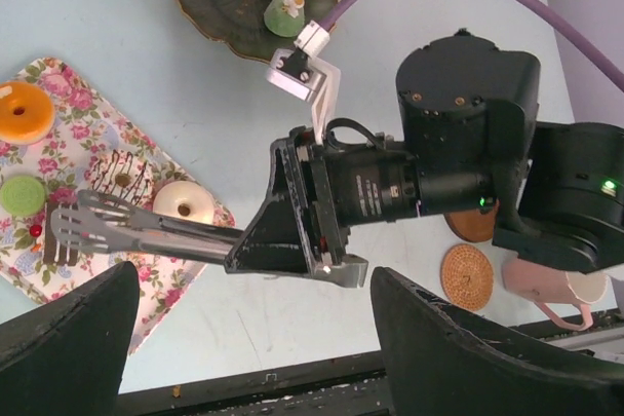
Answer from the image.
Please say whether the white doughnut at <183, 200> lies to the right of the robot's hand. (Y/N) N
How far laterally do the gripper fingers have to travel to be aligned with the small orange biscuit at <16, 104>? Left by 0.246 meters
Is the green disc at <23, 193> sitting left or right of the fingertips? Left
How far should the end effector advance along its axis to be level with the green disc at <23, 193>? 0.239 meters
